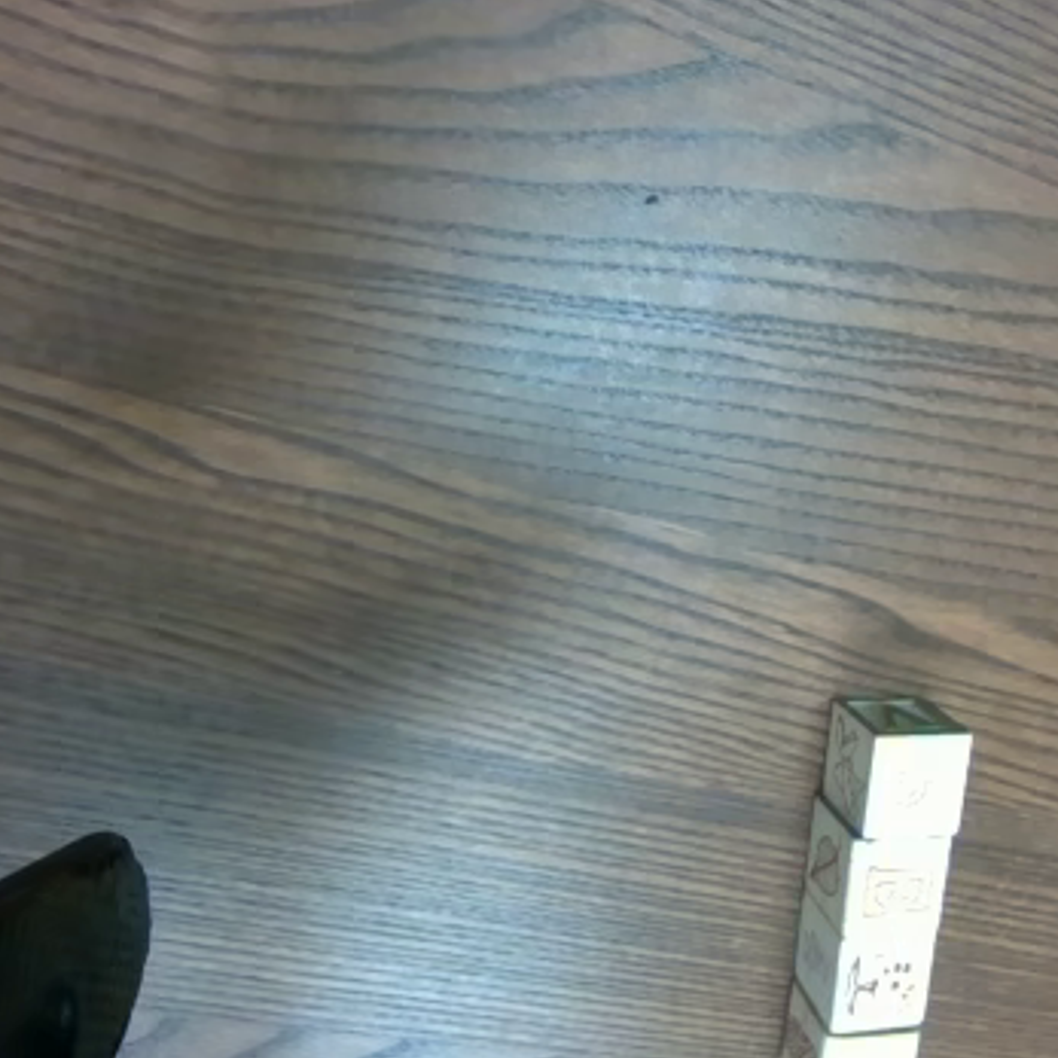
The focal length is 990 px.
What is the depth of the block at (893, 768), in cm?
27.4
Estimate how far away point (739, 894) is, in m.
0.299
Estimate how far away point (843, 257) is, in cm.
26.8
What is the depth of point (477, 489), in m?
0.257
